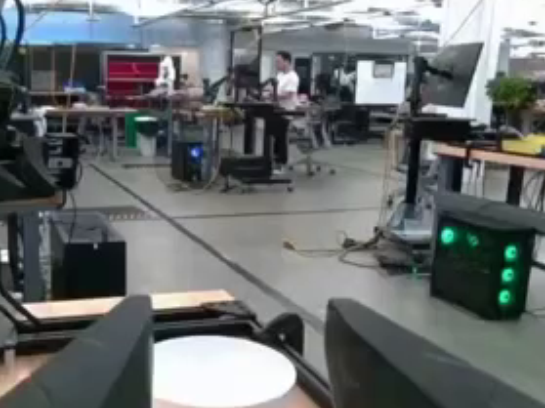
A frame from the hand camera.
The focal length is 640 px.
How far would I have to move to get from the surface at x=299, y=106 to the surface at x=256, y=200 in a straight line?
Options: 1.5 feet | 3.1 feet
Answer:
3.1 feet
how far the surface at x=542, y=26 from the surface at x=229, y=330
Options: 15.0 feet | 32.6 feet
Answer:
15.0 feet
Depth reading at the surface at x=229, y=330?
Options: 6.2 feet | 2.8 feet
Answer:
2.8 feet
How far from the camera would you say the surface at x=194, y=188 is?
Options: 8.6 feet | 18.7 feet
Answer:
18.7 feet
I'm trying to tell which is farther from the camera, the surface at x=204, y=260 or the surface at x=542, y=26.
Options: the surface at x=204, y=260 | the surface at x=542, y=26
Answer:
the surface at x=542, y=26
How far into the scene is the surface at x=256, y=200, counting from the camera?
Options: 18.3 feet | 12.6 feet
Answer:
18.3 feet
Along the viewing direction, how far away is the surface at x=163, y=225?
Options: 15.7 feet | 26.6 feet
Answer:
15.7 feet
